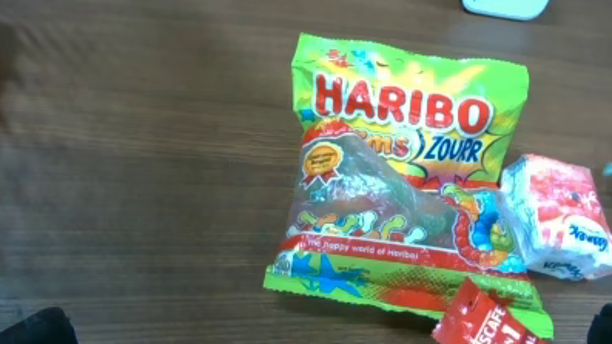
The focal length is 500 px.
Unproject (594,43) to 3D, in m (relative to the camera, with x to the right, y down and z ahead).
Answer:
(0.283, -0.125, 0.468)

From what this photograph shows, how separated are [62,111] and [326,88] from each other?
15.5 cm

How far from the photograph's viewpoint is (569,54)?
44.7 centimetres

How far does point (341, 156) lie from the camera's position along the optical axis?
26.9 cm

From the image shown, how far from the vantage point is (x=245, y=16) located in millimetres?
397

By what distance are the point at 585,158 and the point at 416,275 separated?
0.202 meters

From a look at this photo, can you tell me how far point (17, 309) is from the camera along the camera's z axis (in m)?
0.223

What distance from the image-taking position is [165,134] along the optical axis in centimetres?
30.2

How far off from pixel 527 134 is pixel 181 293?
26.7 cm

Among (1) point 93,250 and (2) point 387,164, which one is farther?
(2) point 387,164

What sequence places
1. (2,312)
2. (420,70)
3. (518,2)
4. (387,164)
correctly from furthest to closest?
(518,2), (420,70), (387,164), (2,312)

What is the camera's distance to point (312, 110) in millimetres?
300

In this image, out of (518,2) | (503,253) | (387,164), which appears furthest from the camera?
(518,2)

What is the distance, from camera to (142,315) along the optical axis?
229 mm

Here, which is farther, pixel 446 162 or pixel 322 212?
pixel 446 162

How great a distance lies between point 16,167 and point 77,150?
31 mm

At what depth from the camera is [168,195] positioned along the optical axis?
27.4 centimetres

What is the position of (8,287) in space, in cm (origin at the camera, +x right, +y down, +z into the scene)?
(-13.1, 5.1, 22.9)

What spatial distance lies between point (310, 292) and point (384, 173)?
73 mm

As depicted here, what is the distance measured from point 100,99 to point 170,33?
0.083 meters

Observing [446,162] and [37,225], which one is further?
[446,162]

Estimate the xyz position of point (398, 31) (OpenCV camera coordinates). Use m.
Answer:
(0.080, -0.120, 0.422)

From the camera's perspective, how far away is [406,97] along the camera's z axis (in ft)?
0.946
